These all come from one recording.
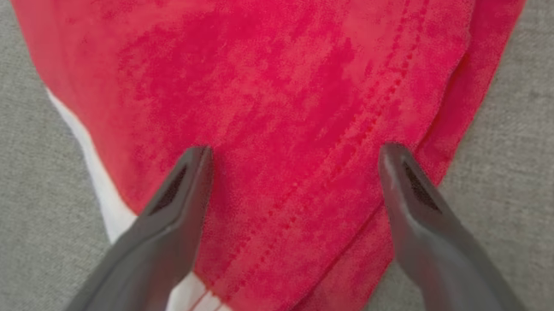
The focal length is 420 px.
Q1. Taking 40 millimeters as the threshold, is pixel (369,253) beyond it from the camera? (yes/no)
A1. yes

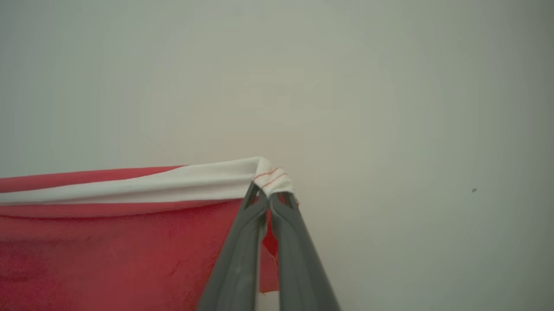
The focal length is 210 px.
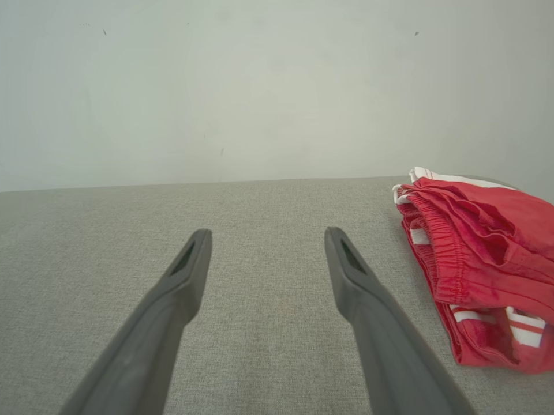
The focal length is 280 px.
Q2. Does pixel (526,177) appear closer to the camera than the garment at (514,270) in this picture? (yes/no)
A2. no

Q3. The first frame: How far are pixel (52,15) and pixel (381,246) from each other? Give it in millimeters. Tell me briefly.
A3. It's about 115 millimeters.

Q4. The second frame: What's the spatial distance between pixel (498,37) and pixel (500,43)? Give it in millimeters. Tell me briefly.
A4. About 7 millimeters.

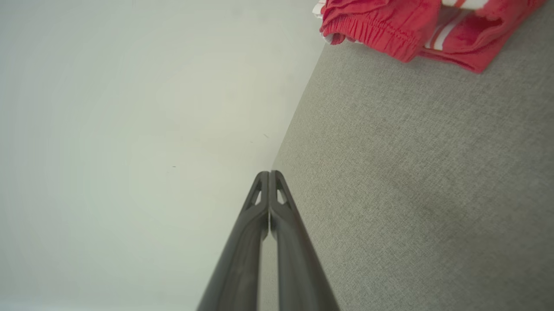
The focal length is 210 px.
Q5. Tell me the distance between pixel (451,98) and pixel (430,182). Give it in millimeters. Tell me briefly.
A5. Around 63 millimeters, point to point.

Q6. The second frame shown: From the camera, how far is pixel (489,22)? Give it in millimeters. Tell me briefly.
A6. Maybe 247 millimeters.

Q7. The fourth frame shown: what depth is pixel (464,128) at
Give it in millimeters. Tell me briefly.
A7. 133 millimeters.

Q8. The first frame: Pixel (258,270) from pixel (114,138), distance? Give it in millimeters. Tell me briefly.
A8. 54 millimeters

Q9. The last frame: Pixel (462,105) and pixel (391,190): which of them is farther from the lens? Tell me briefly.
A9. Pixel (391,190) is further away.

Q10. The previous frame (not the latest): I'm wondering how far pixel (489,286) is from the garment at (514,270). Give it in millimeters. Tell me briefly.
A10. 18 millimeters or so.

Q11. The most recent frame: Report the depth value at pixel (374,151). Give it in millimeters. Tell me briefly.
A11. Estimated at 204 millimeters.

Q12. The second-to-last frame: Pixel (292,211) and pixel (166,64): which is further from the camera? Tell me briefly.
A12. Pixel (166,64) is the farther one.

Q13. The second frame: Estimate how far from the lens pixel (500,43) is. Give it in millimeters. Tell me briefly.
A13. It's roughly 250 millimeters from the lens.

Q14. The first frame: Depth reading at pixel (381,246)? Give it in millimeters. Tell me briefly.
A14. Roughly 101 millimeters.

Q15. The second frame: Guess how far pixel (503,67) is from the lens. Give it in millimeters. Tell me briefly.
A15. About 254 millimeters.

